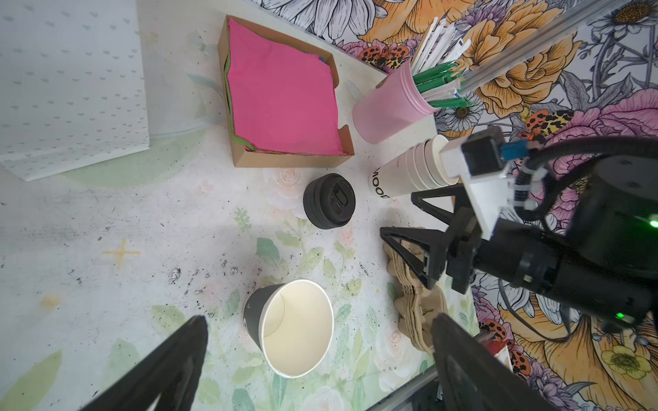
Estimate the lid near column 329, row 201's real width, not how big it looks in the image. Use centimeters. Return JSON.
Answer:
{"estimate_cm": 9.6}
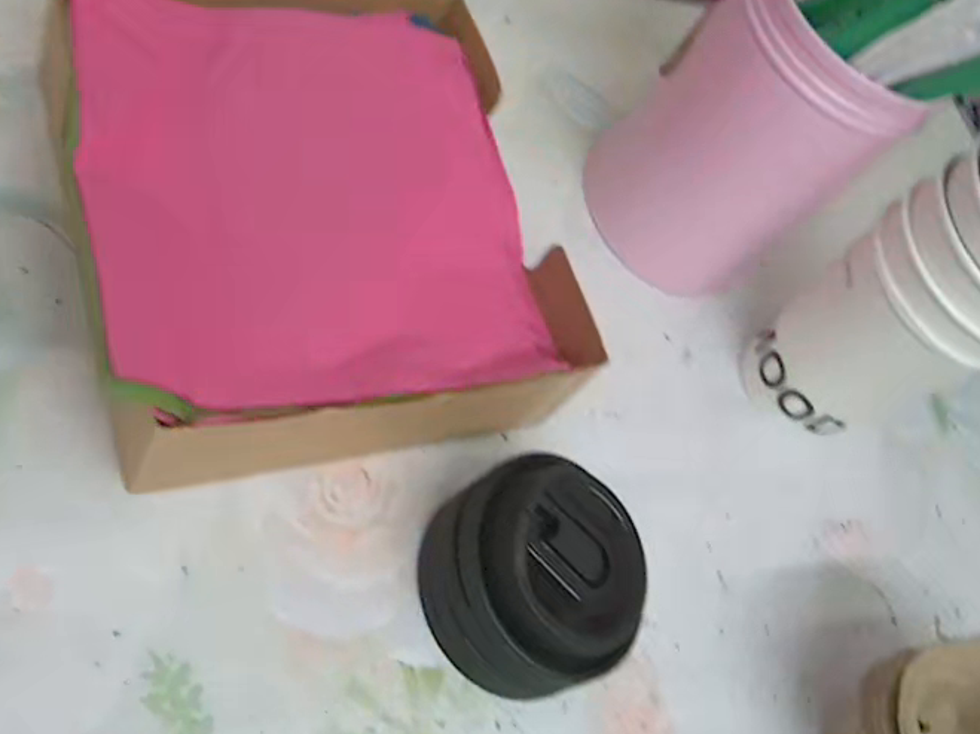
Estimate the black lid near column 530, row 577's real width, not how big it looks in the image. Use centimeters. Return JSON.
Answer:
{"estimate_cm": 9.6}
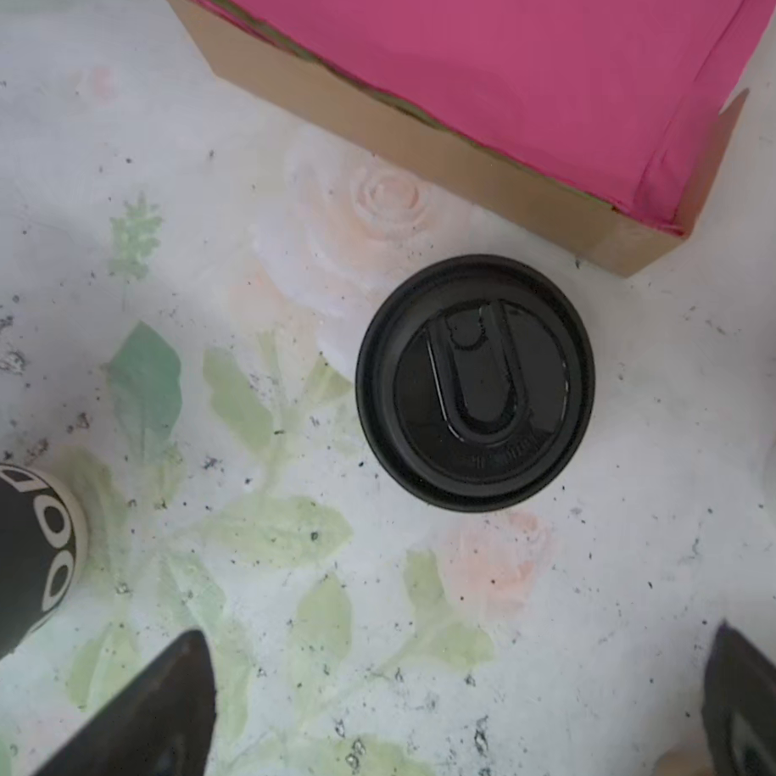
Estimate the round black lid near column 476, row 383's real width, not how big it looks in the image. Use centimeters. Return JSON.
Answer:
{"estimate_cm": 8.8}
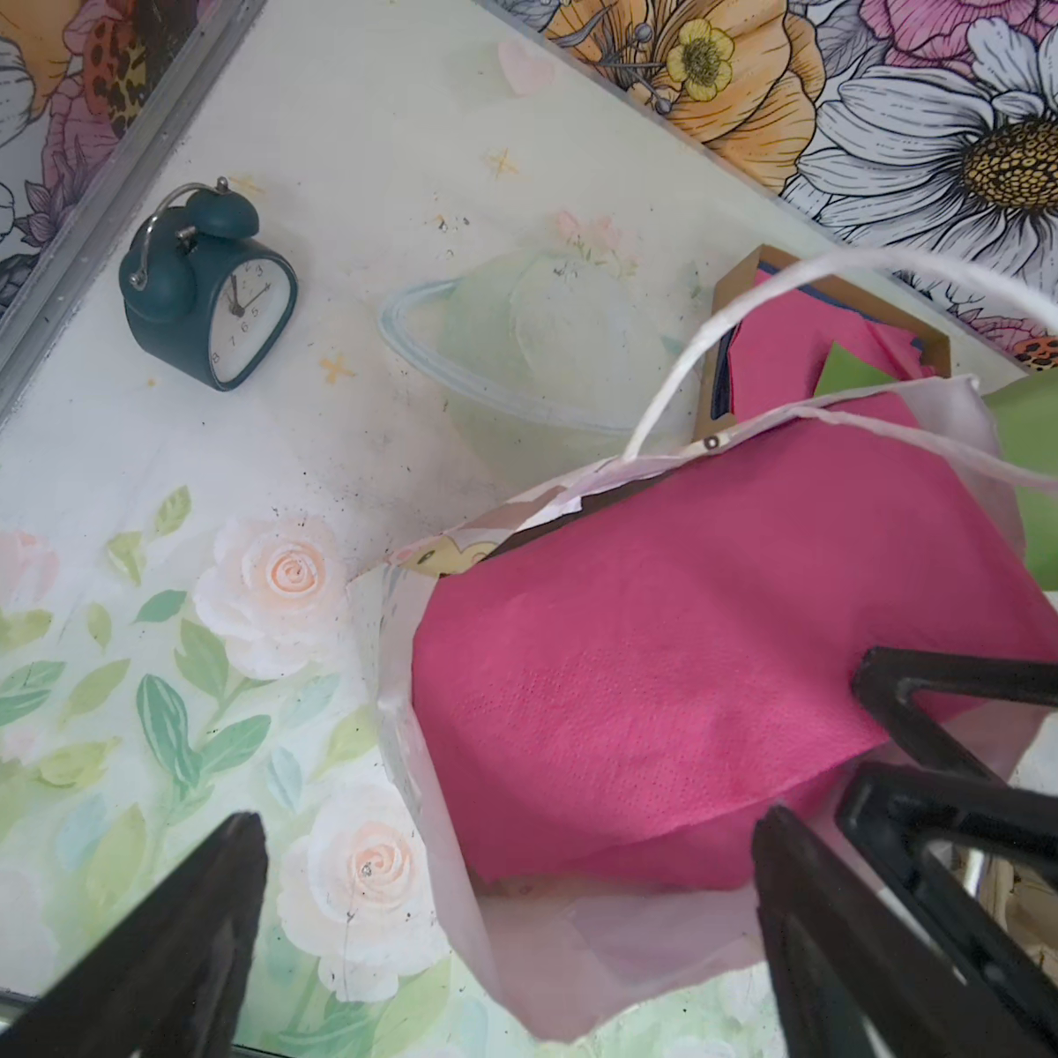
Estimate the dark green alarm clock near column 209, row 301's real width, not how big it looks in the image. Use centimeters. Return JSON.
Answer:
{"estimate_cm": 9.4}
